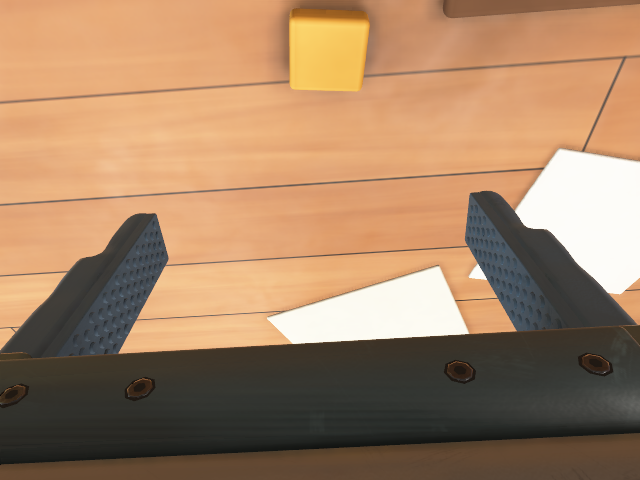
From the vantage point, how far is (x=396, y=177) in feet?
1.32

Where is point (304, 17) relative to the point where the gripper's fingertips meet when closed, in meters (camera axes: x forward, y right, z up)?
(0.120, -0.007, 0.136)

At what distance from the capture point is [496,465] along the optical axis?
55 millimetres

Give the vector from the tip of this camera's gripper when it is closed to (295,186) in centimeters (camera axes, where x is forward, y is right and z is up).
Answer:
(24.4, -2.0, 4.4)

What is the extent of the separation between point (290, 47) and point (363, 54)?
0.05 meters

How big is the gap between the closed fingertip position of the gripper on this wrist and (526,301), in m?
0.08

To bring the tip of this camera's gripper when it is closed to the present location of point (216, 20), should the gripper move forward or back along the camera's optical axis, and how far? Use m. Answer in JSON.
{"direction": "forward", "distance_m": 0.136}

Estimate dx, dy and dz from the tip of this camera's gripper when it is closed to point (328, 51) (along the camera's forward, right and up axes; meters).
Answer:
(0.133, 0.008, 0.120)

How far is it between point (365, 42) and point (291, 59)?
50 millimetres

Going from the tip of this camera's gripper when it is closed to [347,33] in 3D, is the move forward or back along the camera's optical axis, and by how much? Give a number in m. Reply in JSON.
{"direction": "forward", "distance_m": 0.125}

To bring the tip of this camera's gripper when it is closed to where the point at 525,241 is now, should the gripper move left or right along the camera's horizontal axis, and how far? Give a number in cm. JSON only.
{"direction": "right", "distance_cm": 5.9}

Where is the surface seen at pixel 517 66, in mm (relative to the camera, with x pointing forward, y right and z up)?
(330, 146, 128)

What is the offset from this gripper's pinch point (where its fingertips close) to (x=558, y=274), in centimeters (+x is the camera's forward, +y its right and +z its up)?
(-5.4, 6.1, -1.3)

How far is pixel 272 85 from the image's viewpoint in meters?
0.34

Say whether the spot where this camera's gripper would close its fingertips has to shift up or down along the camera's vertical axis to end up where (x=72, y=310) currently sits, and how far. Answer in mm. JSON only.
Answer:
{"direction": "down", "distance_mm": 22}

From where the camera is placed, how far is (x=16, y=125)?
1.158 feet

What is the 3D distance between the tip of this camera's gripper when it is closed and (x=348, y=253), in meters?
0.32

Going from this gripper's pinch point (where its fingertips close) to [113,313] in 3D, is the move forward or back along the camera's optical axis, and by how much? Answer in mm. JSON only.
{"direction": "back", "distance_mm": 40}

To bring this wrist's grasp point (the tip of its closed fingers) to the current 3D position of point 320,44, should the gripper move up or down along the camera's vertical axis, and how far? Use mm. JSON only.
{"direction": "up", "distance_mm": 123}

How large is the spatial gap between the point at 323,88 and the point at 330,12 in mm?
48
